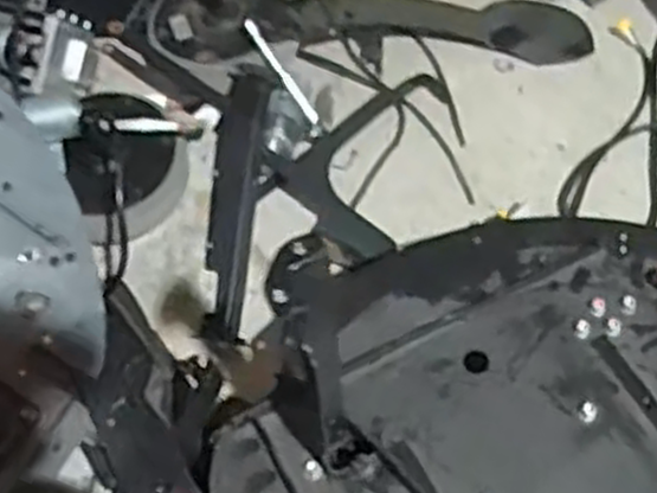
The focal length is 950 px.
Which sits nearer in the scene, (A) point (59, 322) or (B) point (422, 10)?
(A) point (59, 322)

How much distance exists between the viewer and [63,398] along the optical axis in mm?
754

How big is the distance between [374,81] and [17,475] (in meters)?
0.525

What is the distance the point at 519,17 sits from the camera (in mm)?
1031

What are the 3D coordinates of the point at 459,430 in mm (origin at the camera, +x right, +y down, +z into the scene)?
(97, 135, 698)

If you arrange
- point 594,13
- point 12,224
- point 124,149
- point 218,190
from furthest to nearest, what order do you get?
point 594,13, point 218,190, point 124,149, point 12,224

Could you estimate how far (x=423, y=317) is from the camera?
74.5 cm

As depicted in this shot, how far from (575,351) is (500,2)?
466mm

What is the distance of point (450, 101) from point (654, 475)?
455mm

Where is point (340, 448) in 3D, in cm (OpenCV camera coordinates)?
(0.9, 14.5, 68.7)

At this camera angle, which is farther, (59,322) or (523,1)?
(523,1)

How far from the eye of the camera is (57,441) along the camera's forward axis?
754 mm

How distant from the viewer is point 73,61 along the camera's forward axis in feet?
3.005

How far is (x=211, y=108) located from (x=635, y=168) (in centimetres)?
42.1

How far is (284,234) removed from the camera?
90.8cm

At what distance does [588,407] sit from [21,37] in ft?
1.970

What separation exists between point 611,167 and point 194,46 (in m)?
0.428

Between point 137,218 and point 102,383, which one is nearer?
point 102,383

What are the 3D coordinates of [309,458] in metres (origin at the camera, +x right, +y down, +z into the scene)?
(-0.013, 0.151, 0.684)

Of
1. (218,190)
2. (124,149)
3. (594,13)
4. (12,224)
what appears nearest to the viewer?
(12,224)

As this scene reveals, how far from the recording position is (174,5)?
0.963 metres

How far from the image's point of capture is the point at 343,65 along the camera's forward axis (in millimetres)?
1013

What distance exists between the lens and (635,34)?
1017mm
